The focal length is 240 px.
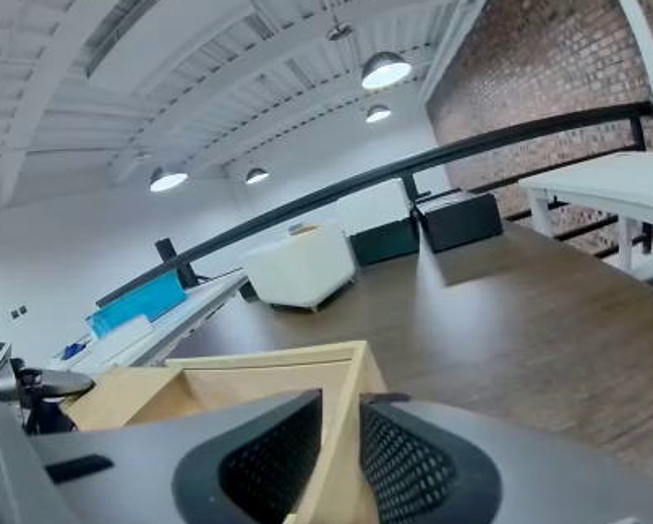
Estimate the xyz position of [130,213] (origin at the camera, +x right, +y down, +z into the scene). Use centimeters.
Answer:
(-337.5, -85.3, 357.8)

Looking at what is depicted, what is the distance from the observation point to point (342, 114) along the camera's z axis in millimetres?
5073

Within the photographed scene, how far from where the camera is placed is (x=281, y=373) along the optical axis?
16.5cm

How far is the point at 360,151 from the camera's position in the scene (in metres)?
5.281

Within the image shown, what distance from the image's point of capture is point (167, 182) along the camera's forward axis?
125.03 inches

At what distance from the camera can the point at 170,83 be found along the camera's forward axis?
2.395m

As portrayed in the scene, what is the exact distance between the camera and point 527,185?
2.502ft

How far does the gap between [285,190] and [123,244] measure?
11.770ft

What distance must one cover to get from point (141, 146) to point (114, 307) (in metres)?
3.622

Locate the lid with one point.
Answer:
(326, 511)

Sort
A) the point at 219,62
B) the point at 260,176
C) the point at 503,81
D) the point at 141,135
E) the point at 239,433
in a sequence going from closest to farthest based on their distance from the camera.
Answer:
the point at 239,433, the point at 503,81, the point at 219,62, the point at 141,135, the point at 260,176

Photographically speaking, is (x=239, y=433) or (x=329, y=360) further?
(x=329, y=360)

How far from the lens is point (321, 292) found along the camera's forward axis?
42.7 centimetres

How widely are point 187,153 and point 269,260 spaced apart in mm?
5392

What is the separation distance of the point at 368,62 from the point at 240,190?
180.53 inches

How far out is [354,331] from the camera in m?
0.318

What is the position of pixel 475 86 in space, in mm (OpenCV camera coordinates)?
(2103, -2553, 2736)

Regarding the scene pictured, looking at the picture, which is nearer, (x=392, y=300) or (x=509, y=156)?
(x=392, y=300)
